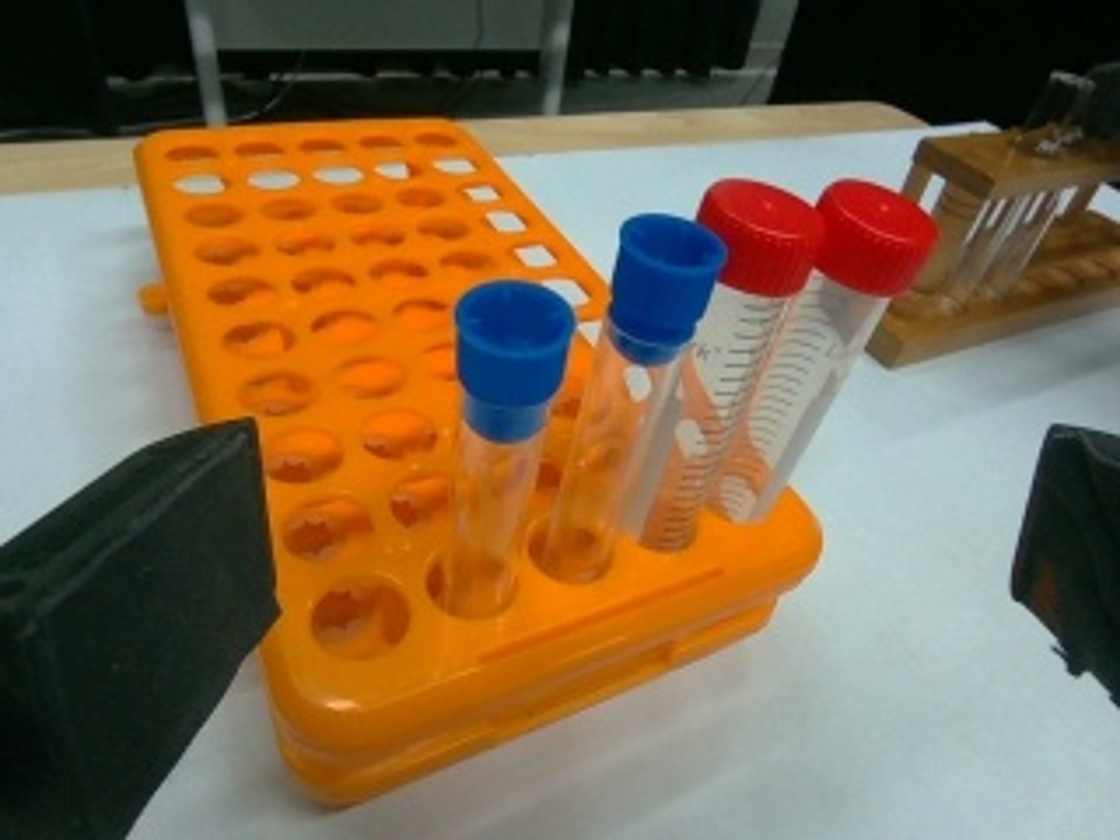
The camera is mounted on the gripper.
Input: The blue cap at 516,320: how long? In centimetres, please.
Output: ~2.2 centimetres
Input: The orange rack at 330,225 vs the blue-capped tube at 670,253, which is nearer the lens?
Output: the blue-capped tube
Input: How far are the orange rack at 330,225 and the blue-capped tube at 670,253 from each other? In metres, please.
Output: ~0.162 metres
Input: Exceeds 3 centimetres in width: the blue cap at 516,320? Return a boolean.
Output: false
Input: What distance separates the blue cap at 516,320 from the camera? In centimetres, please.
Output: ~10.5 centimetres
